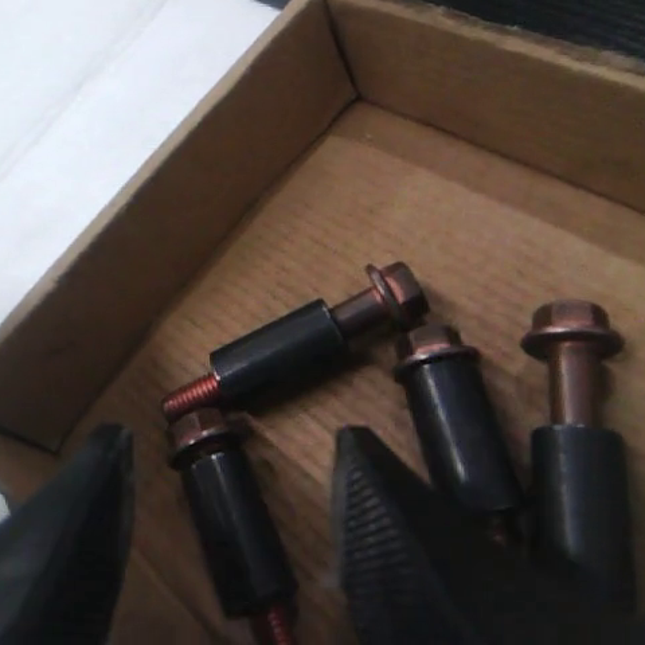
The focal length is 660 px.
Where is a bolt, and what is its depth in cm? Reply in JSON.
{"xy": [571, 336], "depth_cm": 14.8}
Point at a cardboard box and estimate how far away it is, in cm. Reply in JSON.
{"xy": [479, 153], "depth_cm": 19.5}
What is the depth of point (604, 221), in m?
0.17
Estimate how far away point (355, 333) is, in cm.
17.3
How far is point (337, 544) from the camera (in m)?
0.12
